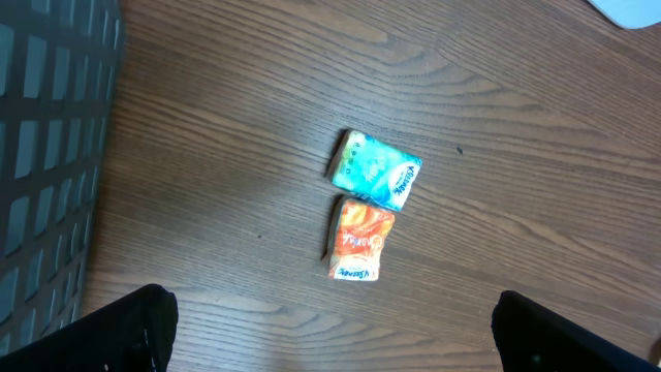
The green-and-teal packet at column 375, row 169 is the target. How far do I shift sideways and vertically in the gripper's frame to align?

3.9 cm to the right and 4.7 cm down.

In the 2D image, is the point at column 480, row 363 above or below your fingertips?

Below.

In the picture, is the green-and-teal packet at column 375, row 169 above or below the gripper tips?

Above.

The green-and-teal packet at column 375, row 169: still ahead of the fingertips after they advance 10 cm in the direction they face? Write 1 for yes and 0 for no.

1

